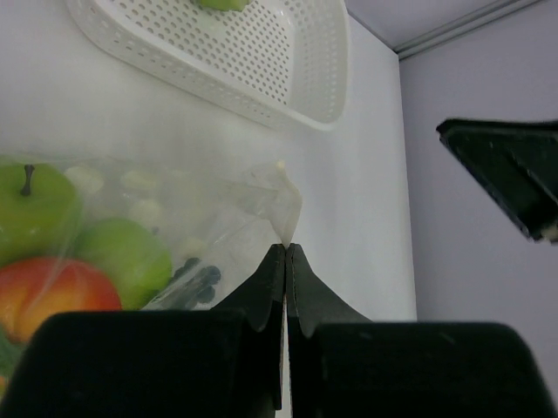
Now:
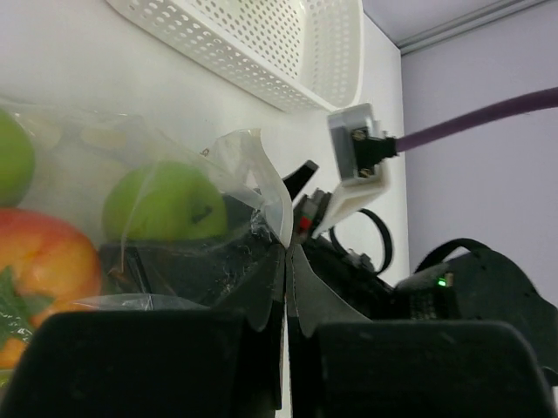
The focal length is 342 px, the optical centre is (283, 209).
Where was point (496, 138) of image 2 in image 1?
hidden
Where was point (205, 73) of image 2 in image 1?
[191, 99]
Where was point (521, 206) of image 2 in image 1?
hidden
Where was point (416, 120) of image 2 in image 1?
[417, 125]
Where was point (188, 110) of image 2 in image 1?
[175, 136]
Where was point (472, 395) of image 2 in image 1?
on the gripper
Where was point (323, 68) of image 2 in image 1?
[313, 83]
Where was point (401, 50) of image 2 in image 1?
[399, 55]
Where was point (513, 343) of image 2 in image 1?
on the gripper
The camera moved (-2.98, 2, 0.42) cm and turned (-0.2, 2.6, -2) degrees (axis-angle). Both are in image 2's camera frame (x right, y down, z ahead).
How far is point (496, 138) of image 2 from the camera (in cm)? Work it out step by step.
Same point in image 1: hidden, so can't triangulate
Depth ~ 69.6 cm
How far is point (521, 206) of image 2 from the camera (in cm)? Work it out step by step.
Same point in image 1: hidden, so can't triangulate
Depth ~ 65.7 cm
